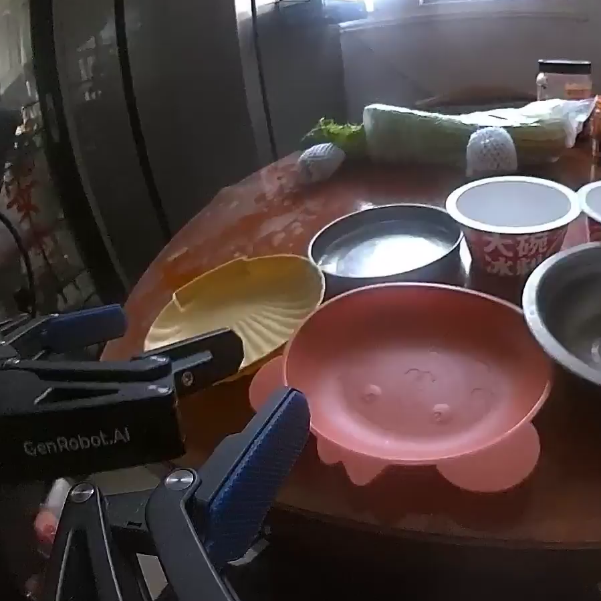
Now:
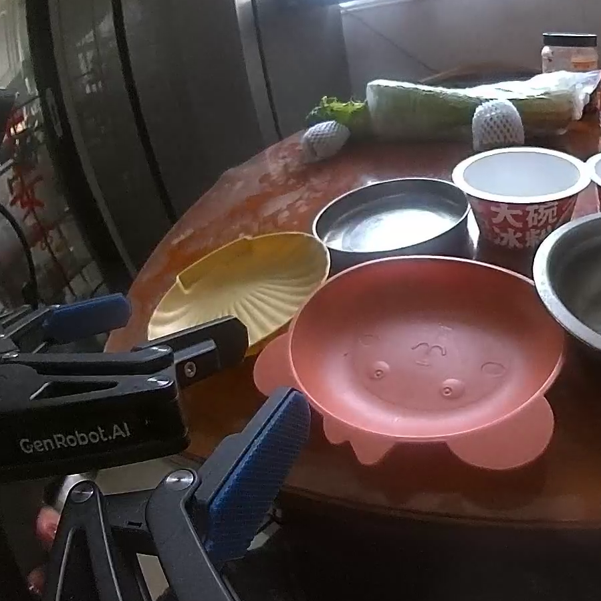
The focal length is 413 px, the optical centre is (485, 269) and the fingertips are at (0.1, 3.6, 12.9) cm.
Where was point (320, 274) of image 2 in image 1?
[315, 297]
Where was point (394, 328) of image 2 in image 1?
[386, 353]
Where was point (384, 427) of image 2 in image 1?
[376, 449]
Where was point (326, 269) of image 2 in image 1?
[321, 293]
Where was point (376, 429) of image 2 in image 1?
[368, 451]
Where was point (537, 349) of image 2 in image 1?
[524, 377]
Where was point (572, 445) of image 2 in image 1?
[557, 471]
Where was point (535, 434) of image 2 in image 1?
[522, 458]
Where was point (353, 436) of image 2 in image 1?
[346, 457]
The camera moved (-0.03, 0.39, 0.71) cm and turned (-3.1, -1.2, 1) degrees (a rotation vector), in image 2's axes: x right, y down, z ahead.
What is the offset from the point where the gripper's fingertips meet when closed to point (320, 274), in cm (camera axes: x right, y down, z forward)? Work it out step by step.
Match in image 1: (315, 297)
Lens distortion: small
With the camera's turn undone = (315, 297) rotated by (3.1, 1.2, -1) degrees = (326, 277)
Disparity in x = 326 - 320 = 6 px, too small to triangulate
Depth by eye ≈ 28.3 cm
Right of the camera ≈ -12.0 cm
Down from the camera ≈ 0.3 cm
From the fingertips = (right, down, depth) - fingertips = (-12.0, 0.3, 28.3) - (0.1, 3.6, 12.9) = (-12.1, -3.3, 15.4) cm
Between the fingers? no
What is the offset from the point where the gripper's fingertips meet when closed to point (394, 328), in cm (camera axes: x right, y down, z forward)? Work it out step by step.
Match in image 1: (386, 353)
Lens distortion: small
With the camera's turn undone = (386, 353) rotated by (3.1, 1.2, -1) degrees = (397, 331)
Disparity in x = 397 - 394 = 3 px, too small to triangulate
Depth by eye ≈ 25.0 cm
Right of the camera ≈ -5.7 cm
Down from the camera ≈ 3.7 cm
From the fingertips = (right, down, depth) - fingertips = (-5.7, 3.7, 25.0) - (0.1, 3.6, 12.9) = (-5.8, 0.1, 12.1) cm
Between the fingers? no
